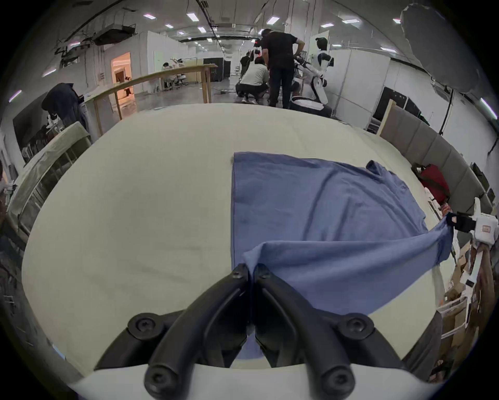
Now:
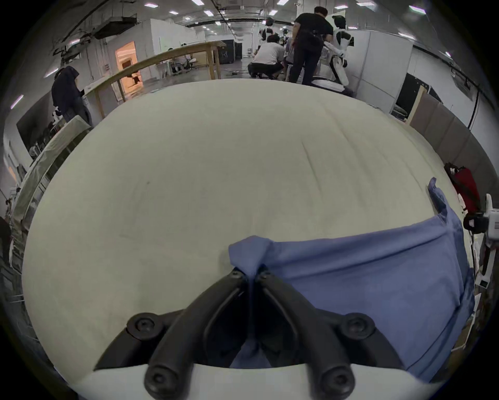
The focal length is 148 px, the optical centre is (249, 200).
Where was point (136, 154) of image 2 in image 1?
[163, 159]
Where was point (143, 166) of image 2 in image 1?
[172, 166]
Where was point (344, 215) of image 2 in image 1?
[296, 191]
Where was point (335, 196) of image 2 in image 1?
[291, 182]
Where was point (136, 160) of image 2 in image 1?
[165, 163]
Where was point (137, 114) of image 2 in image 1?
[148, 129]
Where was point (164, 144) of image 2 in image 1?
[185, 154]
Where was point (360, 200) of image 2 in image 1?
[308, 185]
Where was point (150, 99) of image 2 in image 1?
[156, 117]
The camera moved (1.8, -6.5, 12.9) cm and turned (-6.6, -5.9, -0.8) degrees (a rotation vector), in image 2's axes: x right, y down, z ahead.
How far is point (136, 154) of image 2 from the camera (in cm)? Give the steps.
Same point in image 1: (163, 159)
Lens distortion: too large to triangulate
Estimated depth ≈ 20.7 cm
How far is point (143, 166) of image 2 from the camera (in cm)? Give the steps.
Same point in image 1: (172, 166)
Lens distortion: too large to triangulate
Estimated depth ≈ 18.7 cm
